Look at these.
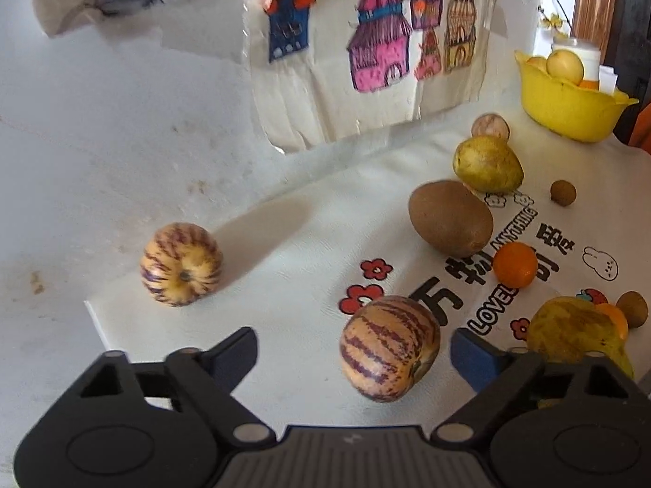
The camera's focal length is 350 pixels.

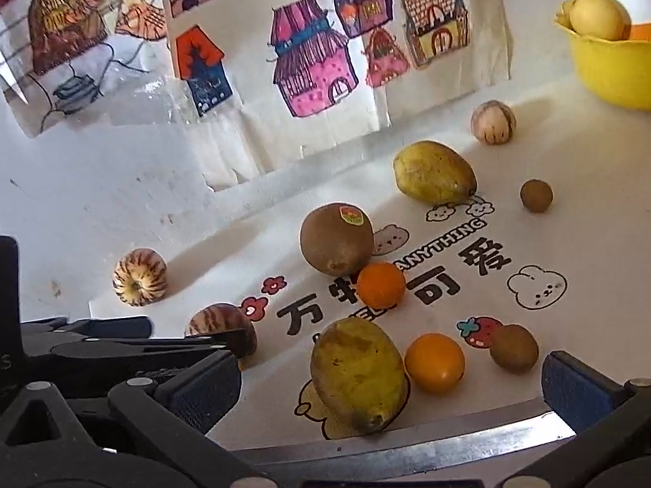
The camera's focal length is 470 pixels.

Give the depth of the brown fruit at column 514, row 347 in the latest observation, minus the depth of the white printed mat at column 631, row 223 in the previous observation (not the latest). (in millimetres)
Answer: -43
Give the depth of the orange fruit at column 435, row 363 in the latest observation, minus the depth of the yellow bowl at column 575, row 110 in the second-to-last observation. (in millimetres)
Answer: -142
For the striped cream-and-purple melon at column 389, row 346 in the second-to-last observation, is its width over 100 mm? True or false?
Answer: False.
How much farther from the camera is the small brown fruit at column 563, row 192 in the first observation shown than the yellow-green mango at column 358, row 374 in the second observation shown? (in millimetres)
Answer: 74
